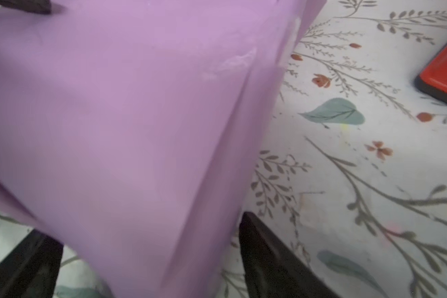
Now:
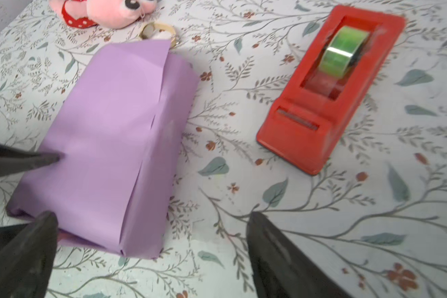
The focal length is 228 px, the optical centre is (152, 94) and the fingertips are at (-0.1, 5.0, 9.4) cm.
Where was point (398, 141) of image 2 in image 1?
out of view
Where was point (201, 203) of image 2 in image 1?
[315, 164]
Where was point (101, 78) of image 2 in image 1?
out of view
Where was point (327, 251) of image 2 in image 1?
out of view
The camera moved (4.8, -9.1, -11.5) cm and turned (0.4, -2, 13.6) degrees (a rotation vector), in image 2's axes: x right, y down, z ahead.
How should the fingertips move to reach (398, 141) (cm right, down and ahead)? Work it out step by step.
Match in image 1: out of view, so can't triangulate
Depth ~ 21.2 cm
Right of the camera ~ 23.0 cm
Down from the camera ~ 4.1 cm
Offset = (right, down, depth) - fingertips = (23.0, 4.1, 21.2) - (-0.1, 5.0, 9.4) = (23.1, -0.9, 11.8) cm
If I closed now, would that point be between the fingertips? no
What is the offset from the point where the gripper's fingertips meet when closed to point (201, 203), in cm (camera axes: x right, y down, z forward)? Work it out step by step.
Match in image 1: (315, 164)
Lens distortion: small
With the camera's turn undone = (315, 164) rotated by (-0.4, 2, -13.6) degrees = (340, 125)
Disparity in x = 340 - 201 = 139 px
Pixels from centre = 340 - 152 = 188 px
Depth = (focal length * move right - pixels from centre * move ahead) / disparity = (228 * 4.8 - 188 * (-11.5)) / 139 = (1094.4 - (-2162)) / 139 = 3256.4 / 139 = 23.4 cm
Right of the camera ~ 5.1 cm
Down from the camera ~ 10.5 cm
Offset = (right, down, depth) - fingertips = (5.1, 10.5, 23.4) - (-0.1, 5.0, 9.4) = (5.2, 5.5, 14.0) cm
If I closed now, would that point be between the fingertips? no
